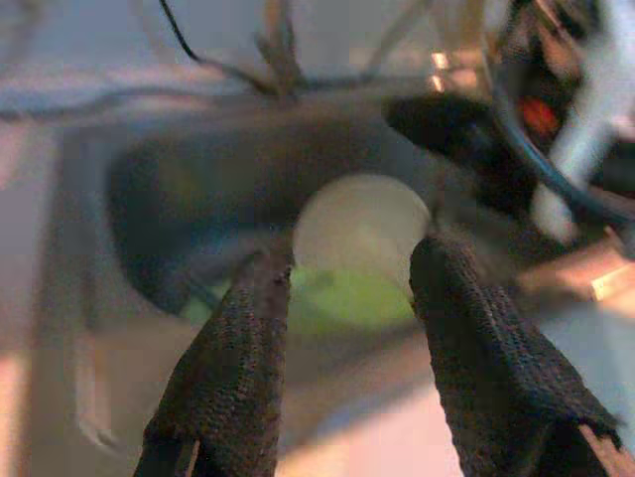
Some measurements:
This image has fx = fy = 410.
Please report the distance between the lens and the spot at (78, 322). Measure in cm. It's 18.7 cm away.
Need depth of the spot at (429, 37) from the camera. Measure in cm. That's 66.5 cm.
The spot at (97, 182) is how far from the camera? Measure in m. Somewhere near 0.327 m.
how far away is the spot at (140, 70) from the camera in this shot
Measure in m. It's 0.491 m away.
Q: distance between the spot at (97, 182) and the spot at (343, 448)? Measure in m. The distance is about 0.292 m.
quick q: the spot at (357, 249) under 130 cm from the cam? yes
